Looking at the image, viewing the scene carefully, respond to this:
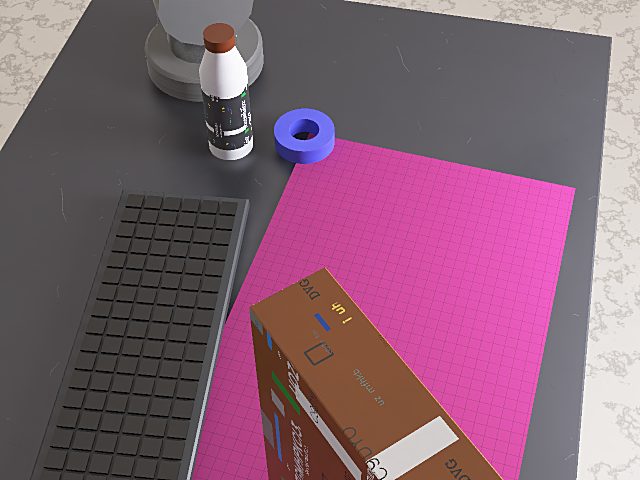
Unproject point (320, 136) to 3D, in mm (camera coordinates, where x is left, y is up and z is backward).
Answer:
(-1, 109, -1055)

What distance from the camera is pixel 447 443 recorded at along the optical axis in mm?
539

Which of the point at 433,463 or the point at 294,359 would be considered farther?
the point at 294,359

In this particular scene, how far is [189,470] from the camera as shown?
82.1 cm

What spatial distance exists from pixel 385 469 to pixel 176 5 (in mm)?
634

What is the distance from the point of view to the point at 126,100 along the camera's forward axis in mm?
1124

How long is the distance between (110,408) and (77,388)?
0.038m

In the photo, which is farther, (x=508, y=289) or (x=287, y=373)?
(x=508, y=289)

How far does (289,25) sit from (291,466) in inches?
26.00

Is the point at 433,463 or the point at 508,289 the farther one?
the point at 508,289

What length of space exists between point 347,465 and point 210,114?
1.756ft

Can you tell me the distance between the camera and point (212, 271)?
947 mm

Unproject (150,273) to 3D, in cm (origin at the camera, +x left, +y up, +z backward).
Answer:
(16.0, -3.2, -94.6)

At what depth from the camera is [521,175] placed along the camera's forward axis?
1.045m

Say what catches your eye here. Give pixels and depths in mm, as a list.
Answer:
- bottle (225, 94): 992 mm

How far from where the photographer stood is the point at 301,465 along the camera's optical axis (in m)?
0.662

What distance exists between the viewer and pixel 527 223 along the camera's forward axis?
1.002 meters

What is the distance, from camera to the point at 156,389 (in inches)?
34.10
